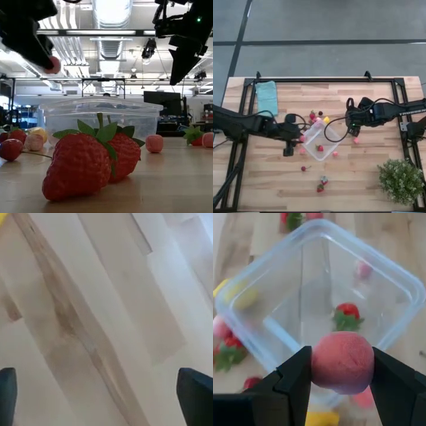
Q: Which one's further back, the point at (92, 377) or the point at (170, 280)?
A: That would be the point at (170, 280).
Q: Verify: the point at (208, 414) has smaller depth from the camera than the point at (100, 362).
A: yes
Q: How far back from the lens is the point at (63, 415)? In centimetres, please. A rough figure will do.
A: Its depth is about 24 cm.
